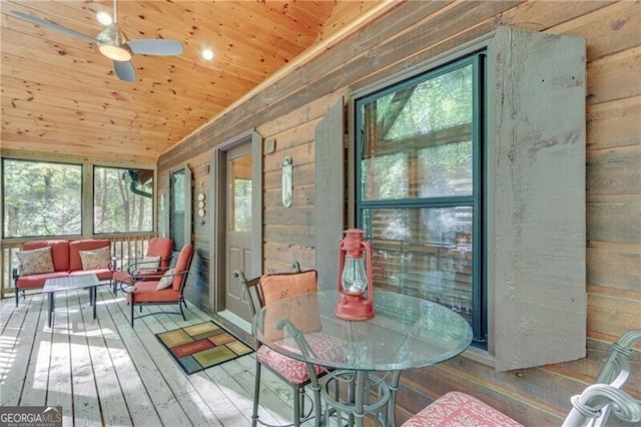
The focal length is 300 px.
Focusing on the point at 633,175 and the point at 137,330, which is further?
the point at 137,330

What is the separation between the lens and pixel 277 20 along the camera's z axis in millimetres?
2668

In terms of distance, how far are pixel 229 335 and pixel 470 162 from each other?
299cm

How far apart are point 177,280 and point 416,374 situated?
10.5 feet

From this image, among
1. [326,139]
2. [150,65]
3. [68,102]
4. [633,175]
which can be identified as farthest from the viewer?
[68,102]

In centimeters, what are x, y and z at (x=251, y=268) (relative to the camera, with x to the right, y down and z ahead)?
(-72, 58, 314)

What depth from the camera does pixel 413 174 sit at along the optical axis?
168cm

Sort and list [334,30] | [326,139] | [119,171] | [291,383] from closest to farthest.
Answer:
1. [291,383]
2. [326,139]
3. [334,30]
4. [119,171]

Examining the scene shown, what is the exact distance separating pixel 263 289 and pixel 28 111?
14.5 ft

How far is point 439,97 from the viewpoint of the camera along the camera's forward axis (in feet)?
5.12

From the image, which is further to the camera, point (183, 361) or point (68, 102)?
point (68, 102)

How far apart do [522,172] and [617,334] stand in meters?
0.65

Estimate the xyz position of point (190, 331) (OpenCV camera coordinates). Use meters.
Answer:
(-1.48, 1.34, 3.39)

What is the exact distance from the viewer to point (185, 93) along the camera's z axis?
3686 millimetres

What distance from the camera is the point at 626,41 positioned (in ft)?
3.38

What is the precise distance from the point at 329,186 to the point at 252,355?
6.01 feet

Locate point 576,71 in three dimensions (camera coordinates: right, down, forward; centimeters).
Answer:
(95, -53, 110)

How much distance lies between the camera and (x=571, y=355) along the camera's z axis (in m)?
1.09

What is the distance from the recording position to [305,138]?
8.01 feet

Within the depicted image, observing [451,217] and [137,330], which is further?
[137,330]

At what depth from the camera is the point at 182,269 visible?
3834 mm

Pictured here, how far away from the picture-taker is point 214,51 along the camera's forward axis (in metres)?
2.98

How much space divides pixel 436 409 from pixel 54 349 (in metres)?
3.53
